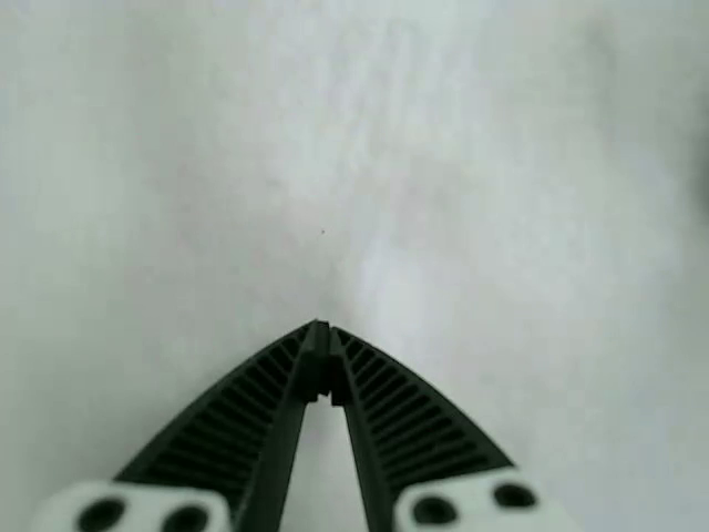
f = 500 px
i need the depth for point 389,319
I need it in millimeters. Point 389,319 sits about 142 mm away.
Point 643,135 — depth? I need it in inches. Looks like 5.2 in.
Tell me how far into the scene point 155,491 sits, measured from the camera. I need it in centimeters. I'd say 7.4 cm.
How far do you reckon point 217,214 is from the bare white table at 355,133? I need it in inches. Around 1.9 in, point to point.
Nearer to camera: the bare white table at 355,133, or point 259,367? Going with point 259,367.
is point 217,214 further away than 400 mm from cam no
